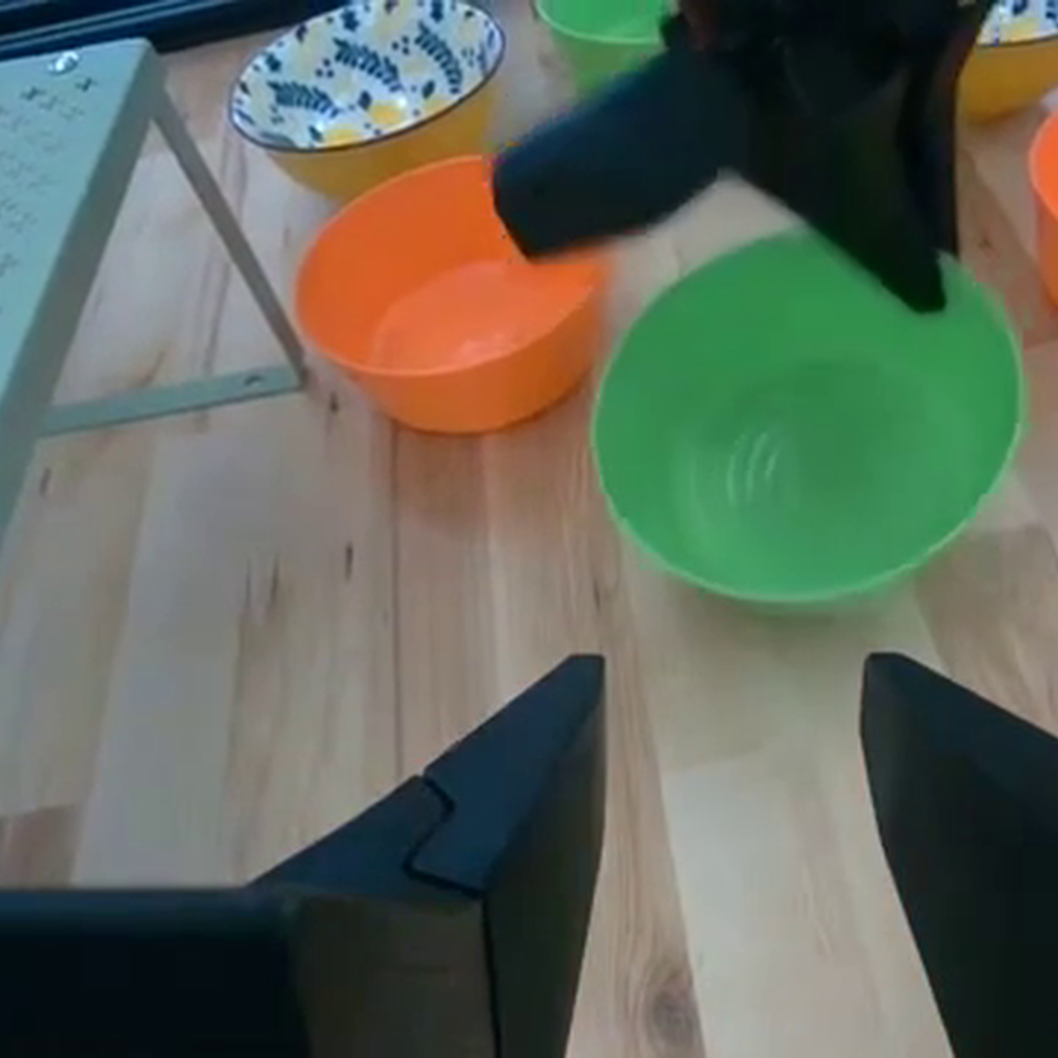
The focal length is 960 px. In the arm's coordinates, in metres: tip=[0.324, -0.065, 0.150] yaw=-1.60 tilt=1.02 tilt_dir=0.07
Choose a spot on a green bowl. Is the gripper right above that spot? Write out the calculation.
Green bowl: pixel (806, 409)
Spot straight below the gripper: (810, 1009)
Offset right in the picture: about 0.018 m
Offset up in the picture: about 0.170 m
Picture right, in the arm's axes = (cos(yaw), sin(yaw)) = (cos(-1.60), sin(-1.60)) = (-0.029, -1.000)
Picture up, in the arm's axes = (-sin(yaw), cos(yaw)) = (1.000, -0.029)
Move = offset right * picture right + offset up * picture up = 0.018 * (-0.029, -1.000) + 0.170 * (1.000, -0.029) = (0.169, -0.023) m
Goal = tip + move = (0.324, -0.065) + (0.169, -0.023) = (0.493, -0.088) m
Length of the move = sqrt(0.169^2 + (-0.023)^2) = 0.171 m
Lined up (within 0.02 m)? 0.171 >= 0.02, so no
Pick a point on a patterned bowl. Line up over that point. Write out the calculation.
Patterned bowl: pixel (362, 92)
Spot straight below the gripper: (810, 1009)
Offset right in the picture: about -0.170 m
Offset up in the picture: about 0.402 m
Picture right, in the arm's axes = (cos(yaw), sin(yaw)) = (cos(-1.60), sin(-1.60)) = (-0.029, -1.000)
Picture up, in the arm's axes = (-sin(yaw), cos(yaw)) = (1.000, -0.029)
Move = offset right * picture right + offset up * picture up = -0.170 * (-0.029, -1.000) + 0.402 * (1.000, -0.029) = (0.407, 0.158) m
Goal = tip + move = (0.324, -0.065) + (0.407, 0.158) = (0.731, 0.093) m
Length of the move = sqrt(0.407^2 + 0.158^2) = 0.437 m
Already lined up (within 0.02 m)? 0.437 >= 0.02, so no
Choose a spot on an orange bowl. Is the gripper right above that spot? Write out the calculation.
Orange bowl: pixel (459, 327)
Spot straight below the gripper: (810, 1009)
Offset right in the picture: about -0.113 m
Offset up in the picture: about 0.254 m
Picture right, in the arm's axes = (cos(yaw), sin(yaw)) = (cos(-1.60), sin(-1.60)) = (-0.029, -1.000)
Picture up, in the arm's axes = (-sin(yaw), cos(yaw)) = (1.000, -0.029)
Move = offset right * picture right + offset up * picture up = -0.113 * (-0.029, -1.000) + 0.254 * (1.000, -0.029) = (0.257, 0.106) m
Goal = tip + move = (0.324, -0.065) + (0.257, 0.106) = (0.581, 0.041) m
Length of the move = sqrt(0.257^2 + 0.106^2) = 0.278 m
Lined up (within 0.02 m)? 0.278 >= 0.02, so no
